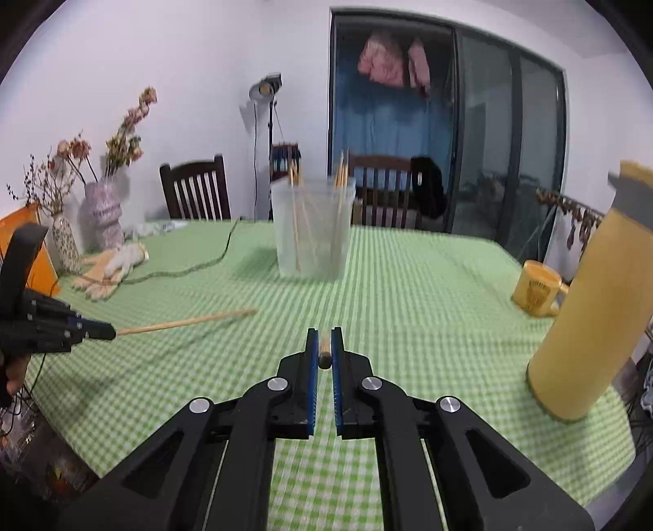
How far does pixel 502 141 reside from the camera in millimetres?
1587

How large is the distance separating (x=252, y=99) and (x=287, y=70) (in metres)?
0.378

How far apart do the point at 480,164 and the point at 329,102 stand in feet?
4.609

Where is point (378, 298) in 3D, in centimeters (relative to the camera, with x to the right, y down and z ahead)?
(9.3, 4.7, 42.0)

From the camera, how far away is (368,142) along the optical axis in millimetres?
2831

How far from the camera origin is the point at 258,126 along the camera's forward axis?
1.633 meters

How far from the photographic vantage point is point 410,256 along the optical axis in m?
0.573

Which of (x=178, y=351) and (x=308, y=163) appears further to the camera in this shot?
(x=308, y=163)

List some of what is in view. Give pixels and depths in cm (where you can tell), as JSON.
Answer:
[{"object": "container", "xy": [313, 231], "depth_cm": 43.4}, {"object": "yellow thermos", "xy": [592, 302]}, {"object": "yellow mug", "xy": [537, 288], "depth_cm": 34.3}]

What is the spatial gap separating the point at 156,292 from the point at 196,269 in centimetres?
11.1

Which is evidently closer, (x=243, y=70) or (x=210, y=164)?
(x=210, y=164)

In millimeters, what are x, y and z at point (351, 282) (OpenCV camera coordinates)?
(50, 21, 469)

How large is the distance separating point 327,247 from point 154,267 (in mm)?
420

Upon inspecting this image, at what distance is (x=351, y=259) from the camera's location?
55.6cm

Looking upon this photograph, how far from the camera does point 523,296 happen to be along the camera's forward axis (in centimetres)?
37.4

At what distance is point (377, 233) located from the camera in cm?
72.1

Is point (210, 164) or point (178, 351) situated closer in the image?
point (178, 351)

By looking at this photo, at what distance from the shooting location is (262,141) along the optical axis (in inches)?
66.66
